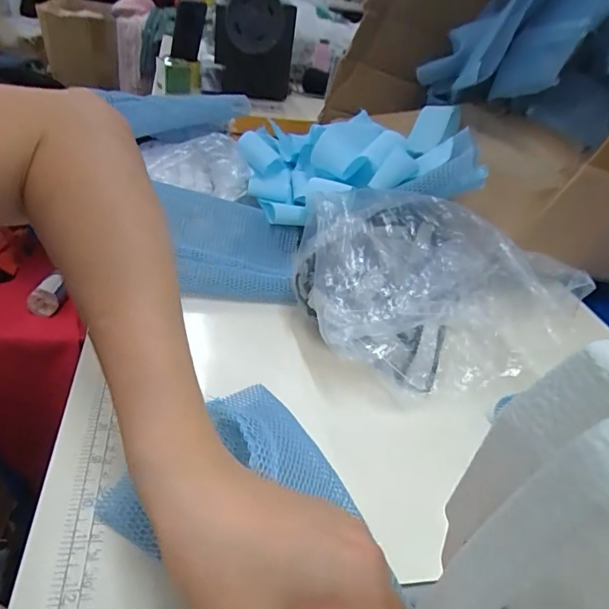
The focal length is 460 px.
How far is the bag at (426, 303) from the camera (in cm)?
39.8
